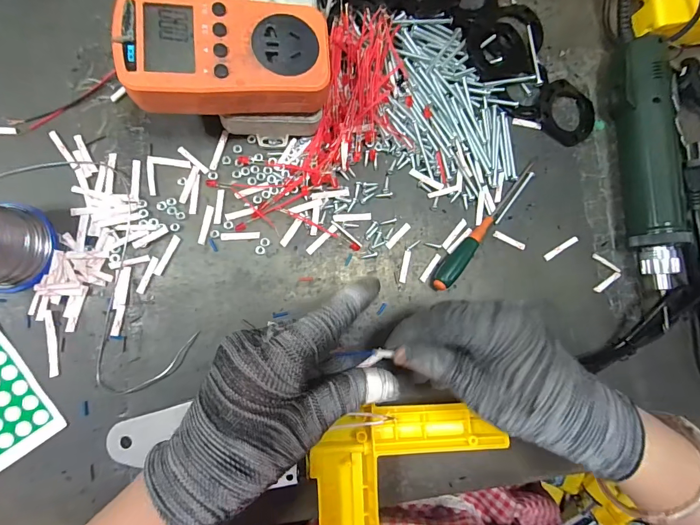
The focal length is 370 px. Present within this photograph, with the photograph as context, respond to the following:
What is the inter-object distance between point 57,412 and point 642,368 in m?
0.484

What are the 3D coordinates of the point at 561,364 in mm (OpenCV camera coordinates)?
(120, 58, 211)

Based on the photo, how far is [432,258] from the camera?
31.3 centimetres

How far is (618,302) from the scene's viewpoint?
33.4 centimetres

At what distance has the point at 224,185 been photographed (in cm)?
29.5

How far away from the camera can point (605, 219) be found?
339 millimetres

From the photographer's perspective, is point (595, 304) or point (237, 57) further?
point (595, 304)

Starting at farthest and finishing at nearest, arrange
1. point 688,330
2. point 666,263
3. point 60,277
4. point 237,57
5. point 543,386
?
1. point 688,330
2. point 666,263
3. point 60,277
4. point 237,57
5. point 543,386

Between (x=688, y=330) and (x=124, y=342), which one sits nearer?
(x=124, y=342)

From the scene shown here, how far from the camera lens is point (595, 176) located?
34.3cm

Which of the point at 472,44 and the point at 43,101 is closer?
the point at 43,101

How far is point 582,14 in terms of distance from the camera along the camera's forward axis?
35.4 cm

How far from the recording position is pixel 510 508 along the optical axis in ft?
1.171

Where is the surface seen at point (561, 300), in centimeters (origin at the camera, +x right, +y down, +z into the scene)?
(18.7, 3.4, 32.7)

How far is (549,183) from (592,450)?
0.223 m

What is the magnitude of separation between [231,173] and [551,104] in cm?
29.4

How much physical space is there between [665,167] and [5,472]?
1.838 feet

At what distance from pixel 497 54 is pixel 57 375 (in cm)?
44.7

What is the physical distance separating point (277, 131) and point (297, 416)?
207 mm

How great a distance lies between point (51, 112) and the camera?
285 millimetres

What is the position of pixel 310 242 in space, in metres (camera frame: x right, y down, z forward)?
(-0.032, -0.016, 0.299)

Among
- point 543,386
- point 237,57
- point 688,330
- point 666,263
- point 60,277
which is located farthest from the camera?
point 688,330

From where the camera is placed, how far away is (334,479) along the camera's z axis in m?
0.285
